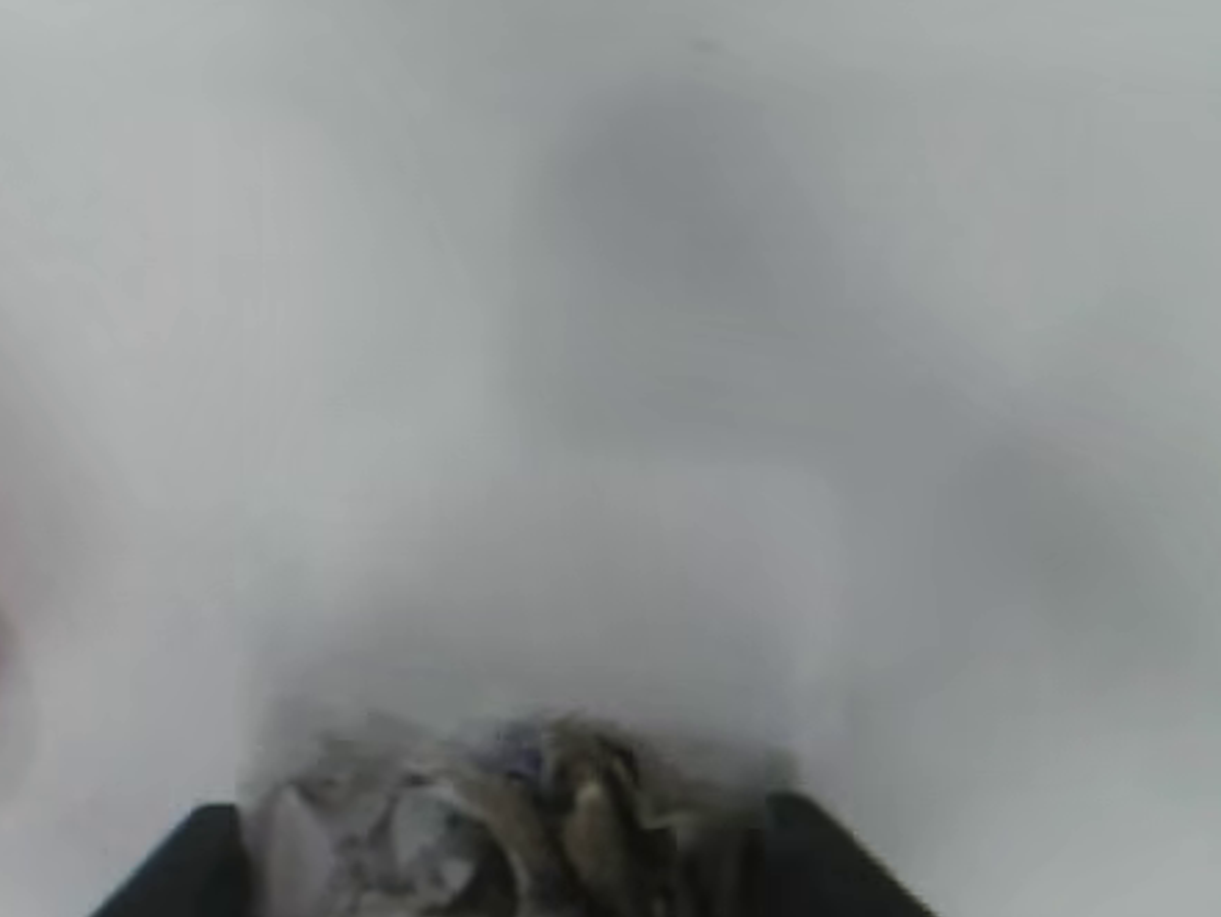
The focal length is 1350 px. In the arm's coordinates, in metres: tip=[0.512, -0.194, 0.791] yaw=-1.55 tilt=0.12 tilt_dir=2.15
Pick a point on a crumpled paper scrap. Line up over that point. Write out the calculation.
Crumpled paper scrap: at (501, 915)
Going straight down, the gripper lands at: (493, 841)
Error right in the picture ≈ 0.002 m
Error up in the picture ≈ 0.001 m
Picture right, in the arm's axes = (cos(yaw), sin(yaw)) = (cos(-1.55), sin(-1.55)) = (0.021, -1.000)
Picture up, in the arm's axes = (-sin(yaw), cos(yaw)) = (1.000, 0.021)
Move = error right × picture right + error up × picture up = 0.002 × (0.021, -1.000) + 0.001 × (1.000, 0.021) = (0.001, -0.002) m
Goal = tip + move = (0.512, -0.194) + (0.001, -0.002) = (0.513, -0.196) m
Distance to move = √(0.001² + (-0.002)²) = 0.002 m
Lined up to begin with (within 0.02 m)? 0.002 < 0.02, so yes
